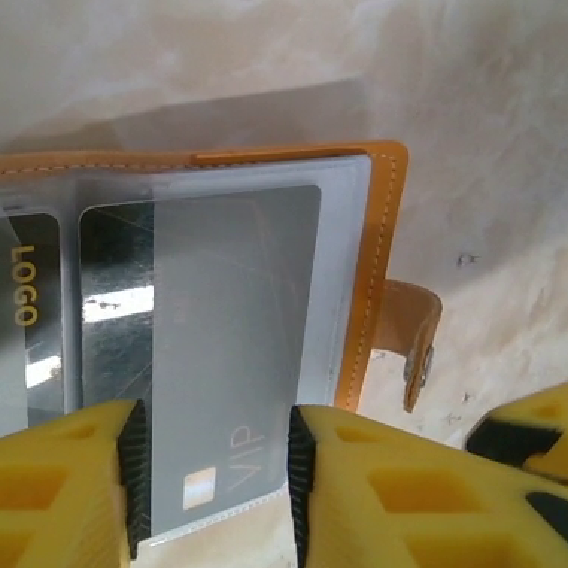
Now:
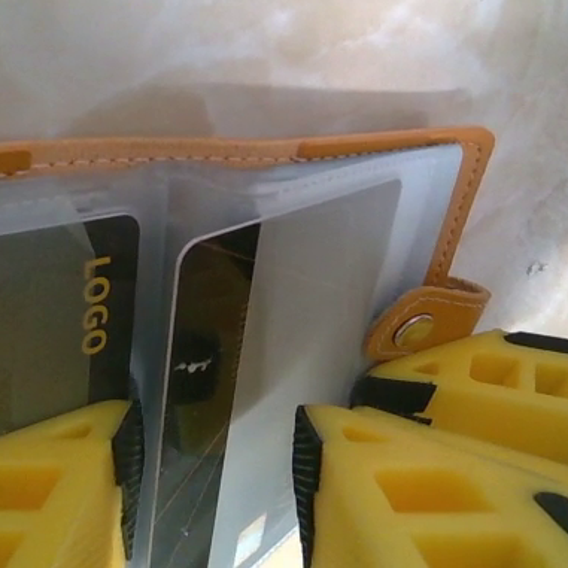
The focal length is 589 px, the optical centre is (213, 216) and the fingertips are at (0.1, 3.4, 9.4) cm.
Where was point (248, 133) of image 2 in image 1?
[153, 146]
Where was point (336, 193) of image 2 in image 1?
[243, 192]
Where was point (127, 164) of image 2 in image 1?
[47, 172]
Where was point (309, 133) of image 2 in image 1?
[209, 144]
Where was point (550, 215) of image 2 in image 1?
[471, 211]
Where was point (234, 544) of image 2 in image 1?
[181, 486]
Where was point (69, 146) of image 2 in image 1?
out of view
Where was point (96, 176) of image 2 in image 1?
[21, 182]
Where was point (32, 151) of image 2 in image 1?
out of view
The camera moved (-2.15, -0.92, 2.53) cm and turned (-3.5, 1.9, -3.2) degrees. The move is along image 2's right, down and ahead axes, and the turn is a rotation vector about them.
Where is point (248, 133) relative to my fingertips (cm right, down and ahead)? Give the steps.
Match in image 1: (153, 146)
Lens distortion: small
Without the rotation = (153, 146) rotated by (3.5, -1.9, 3.2) degrees = (138, 105)
Shift in x = 138 − 248 = -110 px
Pixels from centre = 138 − 213 = -75 px
Depth = (focal length × move right − pixels from centre × move ahead) ÷ shift = (589 × (-2.15) − (-75) × 2.53) ÷ (-110) = (-1266.35 − (-189.75)) ÷ (-110) = -1076.6 ÷ (-110) = 9.8 cm
Right of the camera = (x − centre x) × depth ÷ focal length = (248 − 213) × 9.8 ÷ 589 = 0.6 cm
Down from the camera = (y − centre y) × depth ÷ focal length = (133 − 216) × 9.8 ÷ 589 = -1.4 cm
Offset = (right, down, depth) − fingertips = (0.6, -1.4, 9.8) − (0.1, 3.4, 9.4) = (0.5, -4.8, 0.4) cm
Between the fingers? no
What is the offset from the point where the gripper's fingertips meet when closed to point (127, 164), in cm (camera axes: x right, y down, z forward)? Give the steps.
Match in image 1: (47, 172)
Lens distortion: small
Without the rotation = (47, 172) rotated by (3.5, -1.9, 3.2) degrees = (28, 125)
Shift in x = 28 − 127 = -99 px
Pixels from centre = 28 − 213 = -185 px
Depth = (focal length × move right − pixels from centre × move ahead) ÷ shift = (589 × (-2.15) − (-185) × 2.53) ÷ (-99) = (-1266.35 − (-468.05)) ÷ (-99) = -798.3 ÷ (-99) = 8.1 cm
Right of the camera = (x − centre x) × depth ÷ focal length = (127 − 213) × 8.1 ÷ 589 = -1.2 cm
Down from the camera = (y − centre y) × depth ÷ focal length = (164 − 216) × 8.1 ÷ 589 = -0.7 cm
Offset = (right, down, depth) − fingertips = (-1.2, -0.7, 8.1) − (0.1, 3.4, 9.4) = (-1.3, -4.1, -1.3) cm
Between the fingers? no
